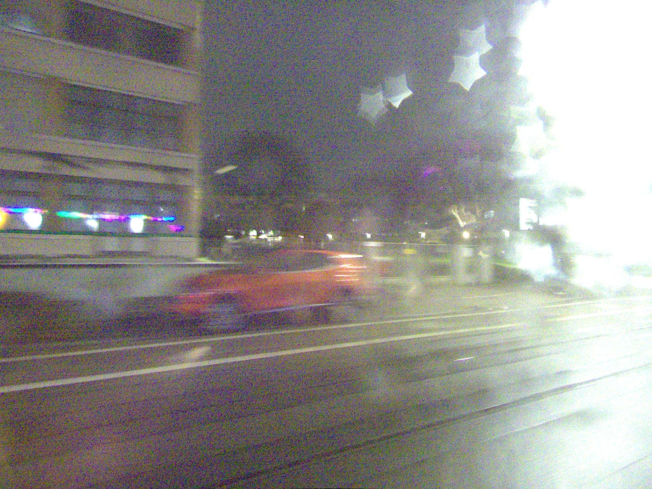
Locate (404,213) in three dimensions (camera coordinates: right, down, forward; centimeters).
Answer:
(472, -176, 2382)

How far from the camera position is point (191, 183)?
2127cm

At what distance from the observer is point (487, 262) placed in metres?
19.3

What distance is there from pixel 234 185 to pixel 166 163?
72.0 ft

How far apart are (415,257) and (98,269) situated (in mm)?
12084

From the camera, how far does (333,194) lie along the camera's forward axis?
3442 centimetres

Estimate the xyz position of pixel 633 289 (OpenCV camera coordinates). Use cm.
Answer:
(1345, 188, 1723)

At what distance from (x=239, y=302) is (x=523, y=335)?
17.7ft

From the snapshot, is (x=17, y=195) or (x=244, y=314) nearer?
(x=244, y=314)

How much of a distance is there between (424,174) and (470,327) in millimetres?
18513

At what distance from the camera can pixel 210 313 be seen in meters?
7.68

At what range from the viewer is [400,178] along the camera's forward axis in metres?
26.6

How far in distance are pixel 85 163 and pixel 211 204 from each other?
4061 centimetres

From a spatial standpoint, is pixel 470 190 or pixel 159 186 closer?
pixel 159 186

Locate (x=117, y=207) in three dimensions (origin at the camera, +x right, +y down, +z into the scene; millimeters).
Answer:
(-10249, -1737, 20044)

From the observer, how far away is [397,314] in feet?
32.7

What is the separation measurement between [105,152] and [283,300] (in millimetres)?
15476

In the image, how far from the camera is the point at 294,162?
4231 cm

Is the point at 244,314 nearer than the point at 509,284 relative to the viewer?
Yes

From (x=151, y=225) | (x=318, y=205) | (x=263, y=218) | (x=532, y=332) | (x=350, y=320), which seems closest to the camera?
(x=532, y=332)

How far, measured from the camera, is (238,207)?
56066 mm

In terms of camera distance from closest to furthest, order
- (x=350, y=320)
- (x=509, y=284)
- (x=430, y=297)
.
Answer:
(x=350, y=320) < (x=430, y=297) < (x=509, y=284)

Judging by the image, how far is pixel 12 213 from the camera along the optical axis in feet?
59.2
